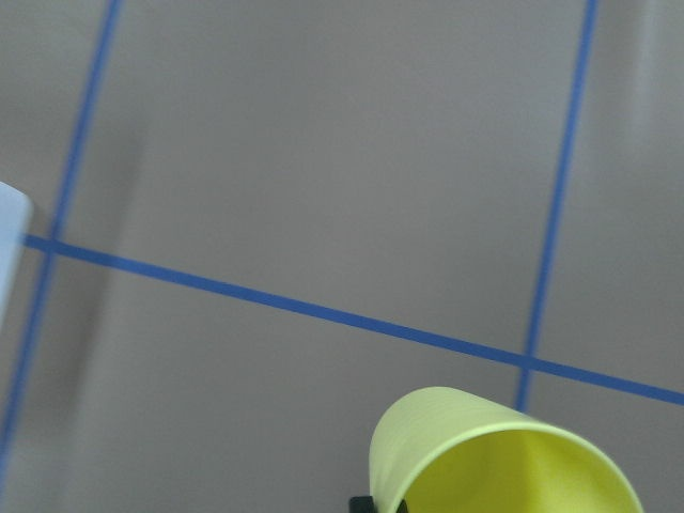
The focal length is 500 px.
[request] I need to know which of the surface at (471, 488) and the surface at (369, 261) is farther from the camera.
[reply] The surface at (369, 261).
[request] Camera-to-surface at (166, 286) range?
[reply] 15.9 inches.
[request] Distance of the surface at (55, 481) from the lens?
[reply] 15.3 inches.
